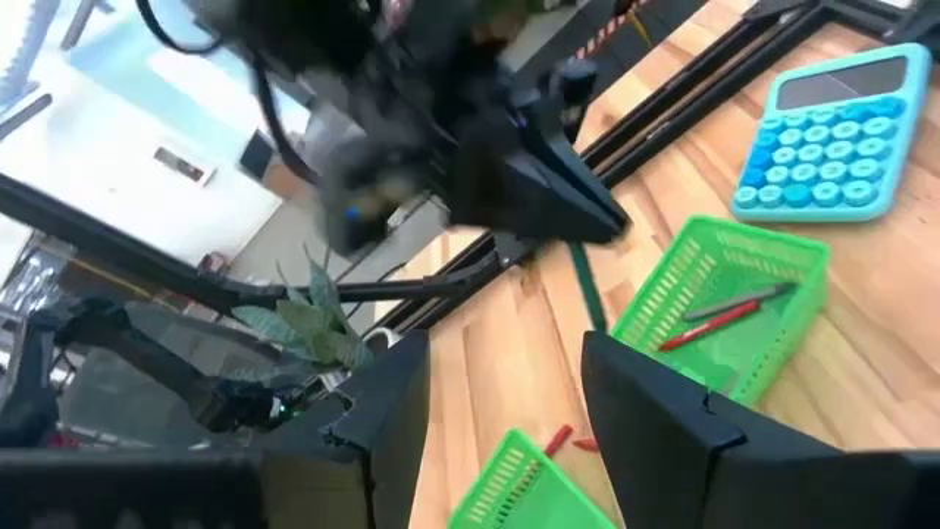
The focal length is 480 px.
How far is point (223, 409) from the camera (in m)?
0.79
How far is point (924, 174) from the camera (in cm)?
34.5
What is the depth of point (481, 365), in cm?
58.9
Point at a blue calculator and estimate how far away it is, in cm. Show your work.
Position in the image: (824, 169)
Opposite edges: (766, 112), (904, 155)
Size in pixels = sqrt((904 - 766)^2 + (155 - 112)^2) = 145 px
Physical size ≈ 11.9 cm
Depth = focal length * physical size / size in pixels = 480 * 11.9 / 145 = 39.4 cm
